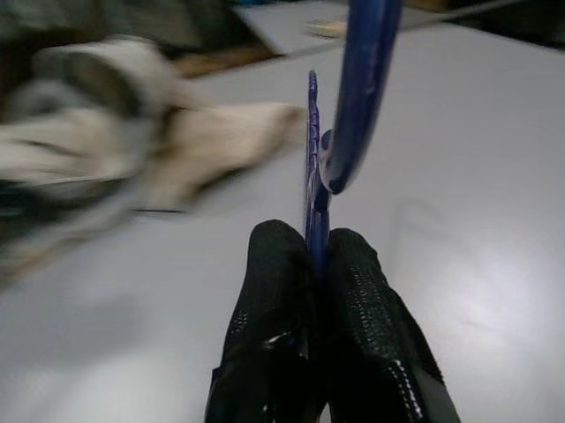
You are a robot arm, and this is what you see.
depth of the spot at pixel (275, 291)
6.5 cm.
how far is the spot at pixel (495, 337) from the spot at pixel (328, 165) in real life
17.8 cm.
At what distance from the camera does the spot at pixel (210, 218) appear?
30.3 cm.
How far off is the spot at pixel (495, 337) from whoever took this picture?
18.4 cm.
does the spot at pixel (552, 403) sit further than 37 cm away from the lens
No.
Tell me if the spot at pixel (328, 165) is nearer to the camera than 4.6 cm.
No.
